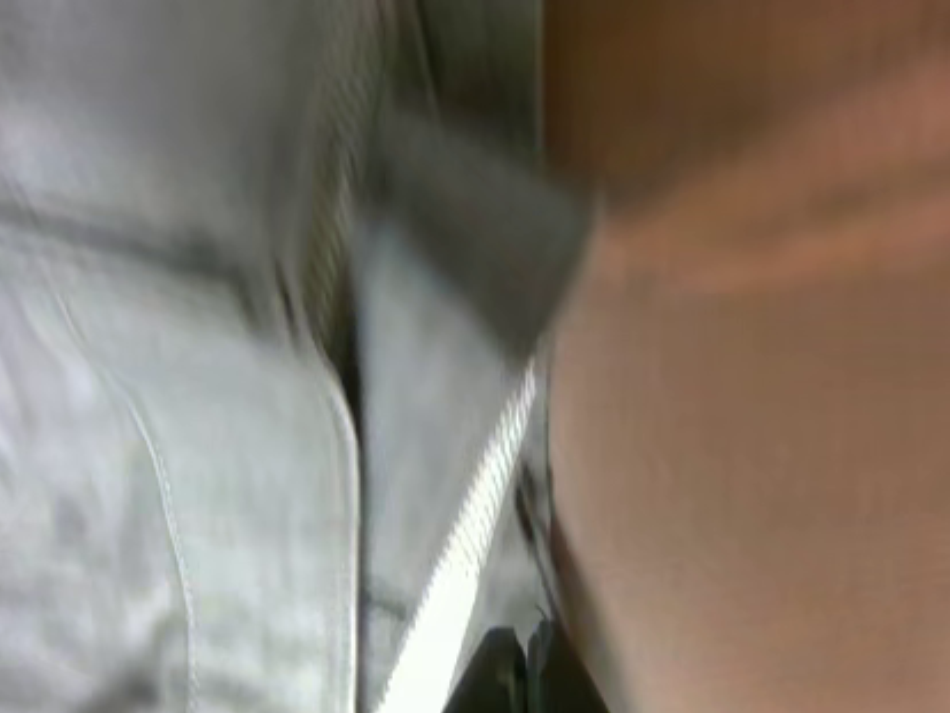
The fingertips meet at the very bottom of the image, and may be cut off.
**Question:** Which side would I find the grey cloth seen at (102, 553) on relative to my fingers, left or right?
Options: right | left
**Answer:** left

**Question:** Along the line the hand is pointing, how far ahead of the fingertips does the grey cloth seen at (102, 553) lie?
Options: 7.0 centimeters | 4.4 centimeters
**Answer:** 7.0 centimeters

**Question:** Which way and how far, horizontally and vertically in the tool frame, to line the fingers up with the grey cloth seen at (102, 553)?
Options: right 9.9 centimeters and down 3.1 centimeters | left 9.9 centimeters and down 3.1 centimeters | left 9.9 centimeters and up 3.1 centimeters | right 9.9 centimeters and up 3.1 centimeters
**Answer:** left 9.9 centimeters and down 3.1 centimeters

